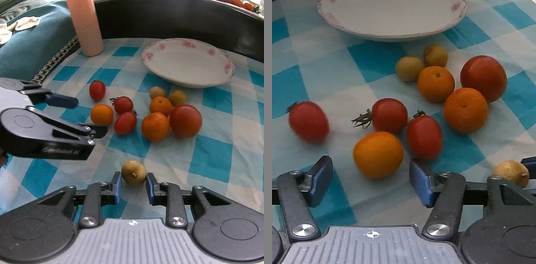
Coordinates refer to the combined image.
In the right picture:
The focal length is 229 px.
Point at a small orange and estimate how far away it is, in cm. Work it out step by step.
Location: (378, 155)
Opposite edges: (356, 166), (401, 143)
Span in the image = sqrt((401 - 356)^2 + (166 - 143)^2) = 51 px
Physical span ≈ 3.5 cm
Distance = focal length * physical span / span in the image = 229 * 3.5 / 51 = 15.7 cm
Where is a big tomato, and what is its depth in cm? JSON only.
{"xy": [483, 77], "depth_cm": 17.3}
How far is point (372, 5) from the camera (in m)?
0.277
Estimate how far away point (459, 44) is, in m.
0.240
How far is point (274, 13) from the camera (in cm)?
29.8
